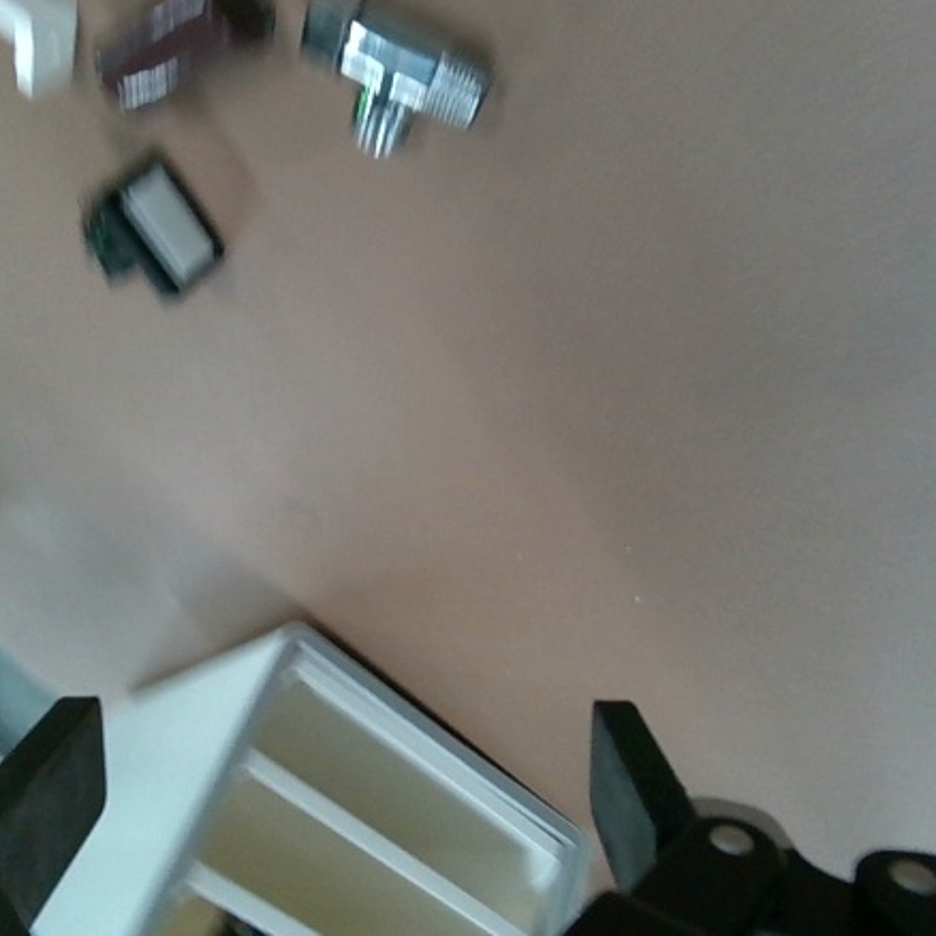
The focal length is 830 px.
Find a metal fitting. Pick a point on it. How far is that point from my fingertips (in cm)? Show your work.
Where the fingertips would meet: at (348, 745), depth ≈ 16.4 cm
Metal fitting: at (409, 69), depth ≈ 24.4 cm
Forward = object depth - fingertip depth = 24.4 - 16.4 = 8.0 cm
Right of the fingertips ≈ 1.3 cm
Down from the fingertips ≈ -17.0 cm
Distance = √(forward² + right² + down²) = √(8.0² + 1.3² + (-17.0)²) = 18.8 cm
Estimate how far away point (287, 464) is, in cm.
43.6
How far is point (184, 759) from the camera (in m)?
0.511
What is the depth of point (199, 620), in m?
0.603
